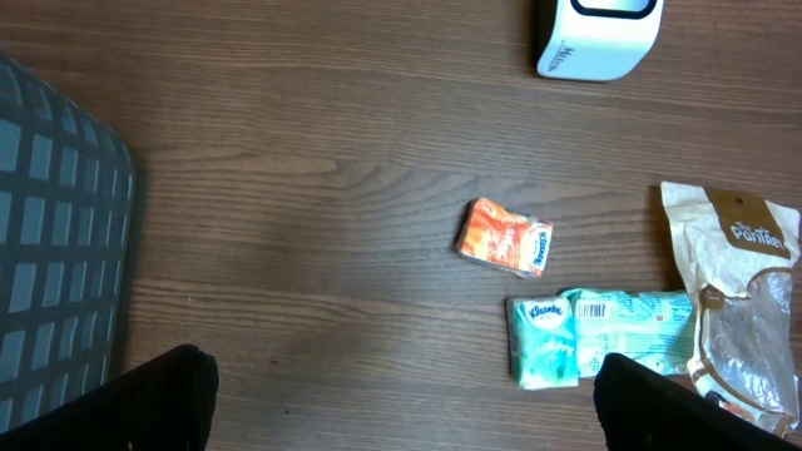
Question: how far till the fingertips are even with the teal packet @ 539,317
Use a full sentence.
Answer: The remaining forward travel before the fingers are even with the teal packet @ 539,317 is 0.206 metres.

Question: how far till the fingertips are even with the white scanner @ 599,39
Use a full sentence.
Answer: The remaining forward travel before the fingers are even with the white scanner @ 599,39 is 0.302 metres.

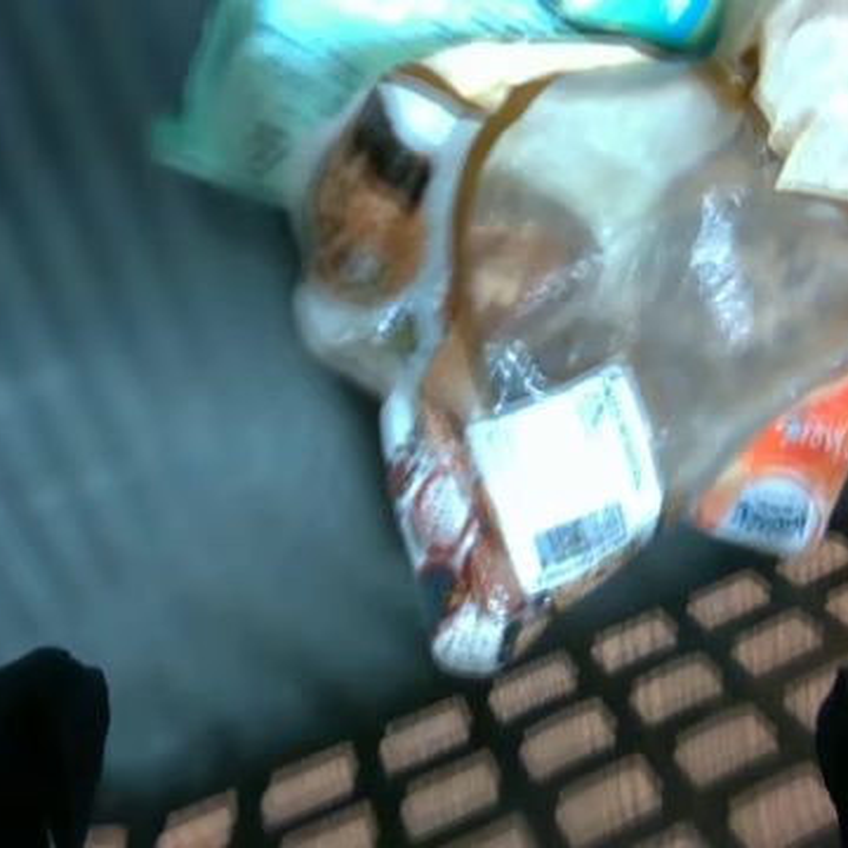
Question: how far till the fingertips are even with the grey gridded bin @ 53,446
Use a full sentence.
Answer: The remaining forward travel before the fingers are even with the grey gridded bin @ 53,446 is 0.105 metres.

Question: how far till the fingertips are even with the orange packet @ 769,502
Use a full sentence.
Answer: The remaining forward travel before the fingers are even with the orange packet @ 769,502 is 0.136 metres.

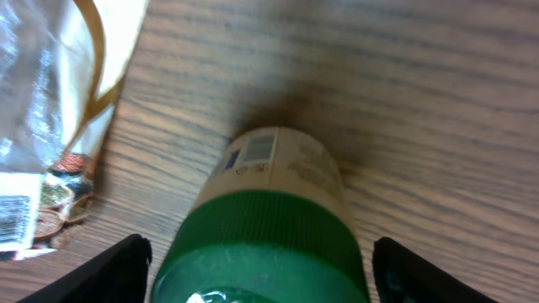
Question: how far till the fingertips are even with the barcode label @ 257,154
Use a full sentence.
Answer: The remaining forward travel before the fingers are even with the barcode label @ 257,154 is 0.024 metres.

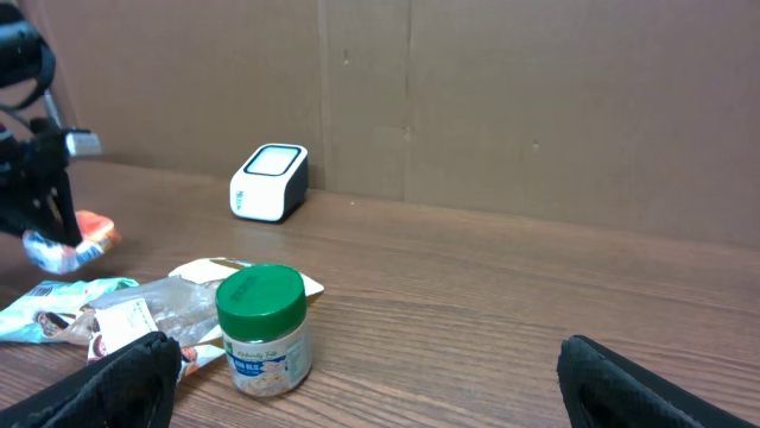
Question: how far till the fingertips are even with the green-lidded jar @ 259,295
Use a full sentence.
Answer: The remaining forward travel before the fingers are even with the green-lidded jar @ 259,295 is 0.161 metres.

